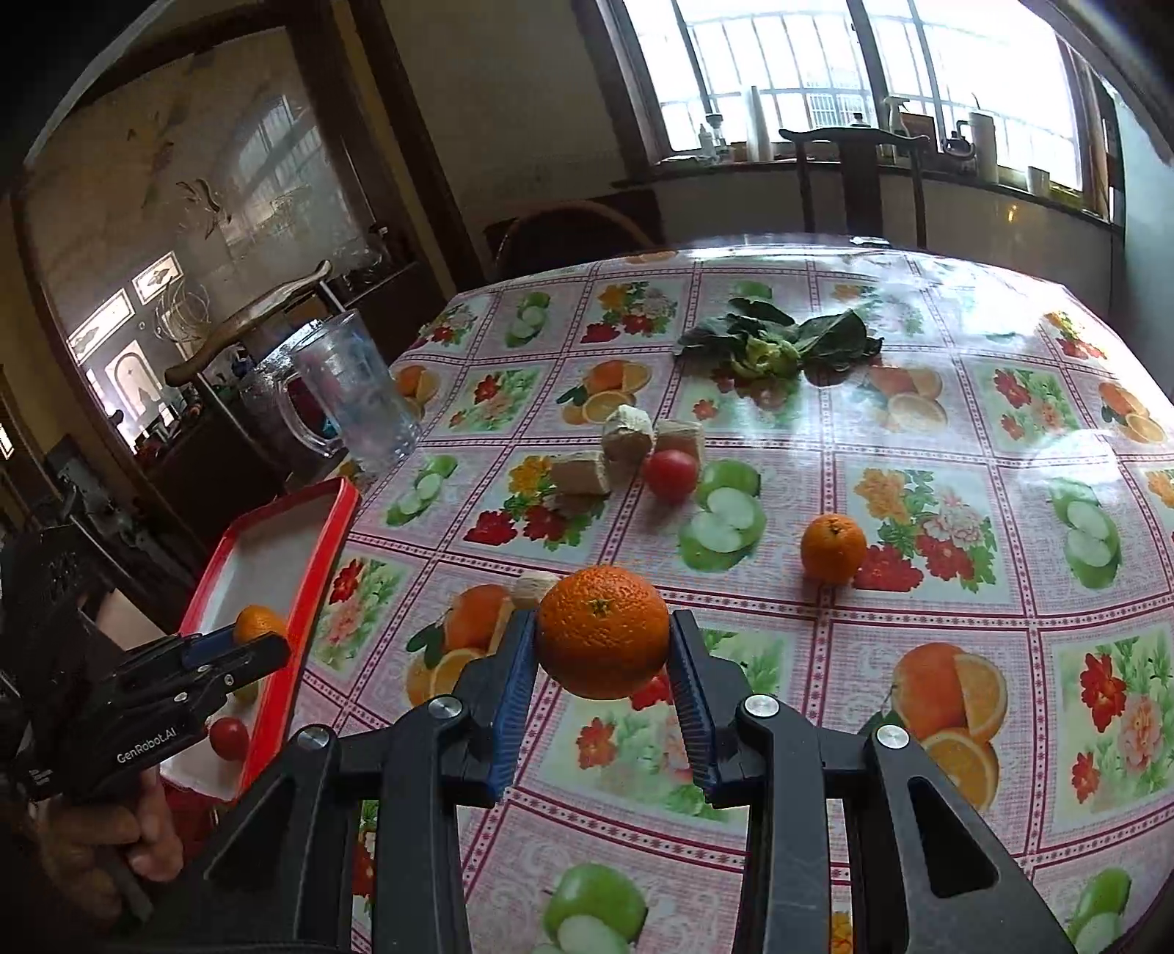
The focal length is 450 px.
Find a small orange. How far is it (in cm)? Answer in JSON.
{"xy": [601, 621], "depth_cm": 10.6}
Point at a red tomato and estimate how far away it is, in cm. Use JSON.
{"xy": [670, 472], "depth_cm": 26.3}
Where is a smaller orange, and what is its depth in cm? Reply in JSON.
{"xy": [254, 621], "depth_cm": 17.3}
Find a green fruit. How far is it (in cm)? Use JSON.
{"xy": [601, 892], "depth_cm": 13.3}
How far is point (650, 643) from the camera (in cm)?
10.6
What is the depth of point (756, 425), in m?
0.302
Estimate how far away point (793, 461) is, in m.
0.270
